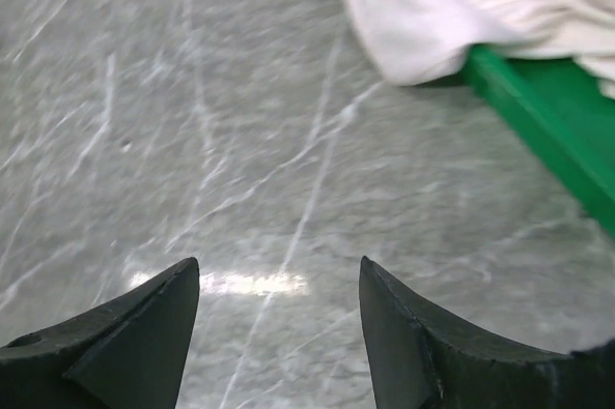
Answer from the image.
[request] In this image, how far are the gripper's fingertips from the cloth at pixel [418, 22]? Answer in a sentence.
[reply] It measures 26.1 centimeters.
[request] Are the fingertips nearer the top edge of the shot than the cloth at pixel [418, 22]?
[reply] No.
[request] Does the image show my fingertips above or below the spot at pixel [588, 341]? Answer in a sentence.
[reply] In the image, the fingertips are above the spot at pixel [588, 341].
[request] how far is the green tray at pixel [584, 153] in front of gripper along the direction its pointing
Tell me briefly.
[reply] Roughly 12.4 centimeters ahead of the tips.
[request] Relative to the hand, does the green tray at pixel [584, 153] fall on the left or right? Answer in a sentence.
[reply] I'm going with right.
